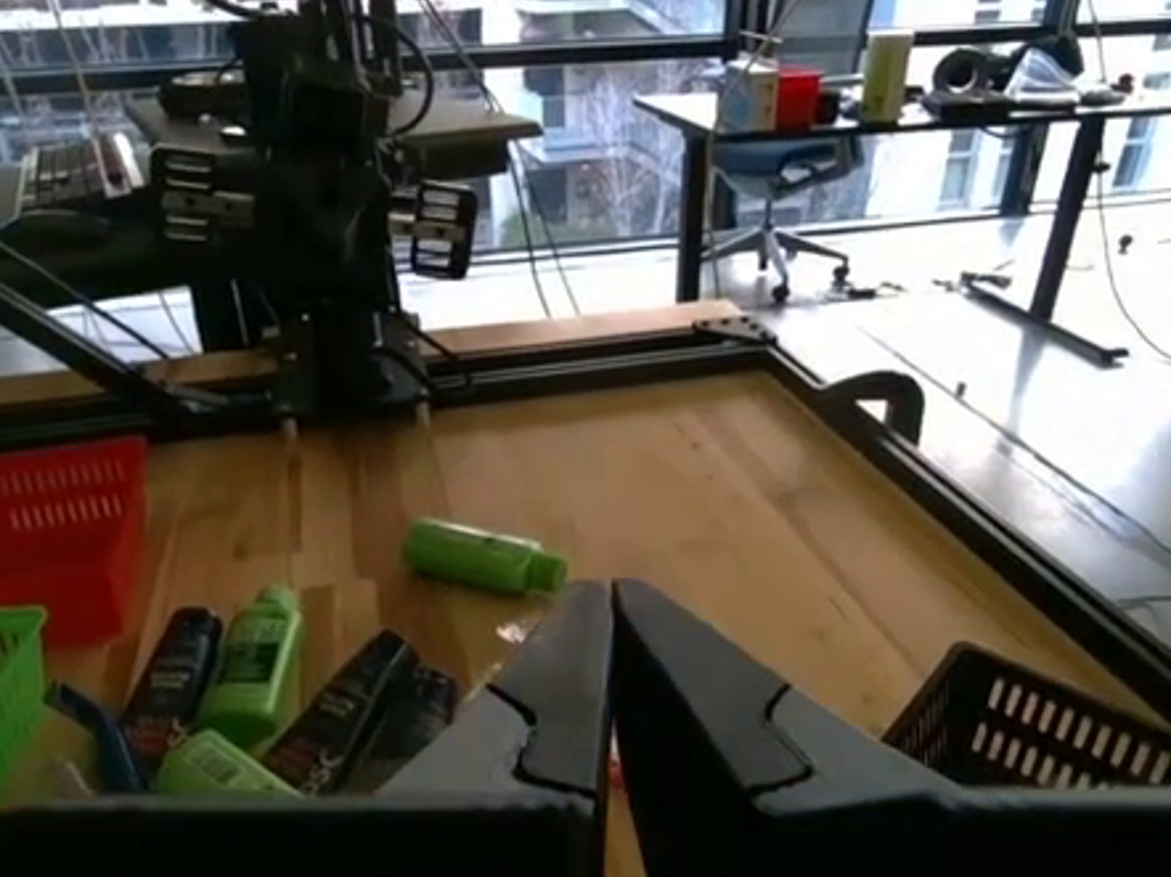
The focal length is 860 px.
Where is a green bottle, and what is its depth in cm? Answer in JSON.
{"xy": [247, 700], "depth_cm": 40.3}
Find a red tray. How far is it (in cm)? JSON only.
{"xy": [30, 531], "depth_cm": 56.3}
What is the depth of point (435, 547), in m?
0.52
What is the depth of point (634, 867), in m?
0.35
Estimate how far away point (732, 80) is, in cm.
230.0
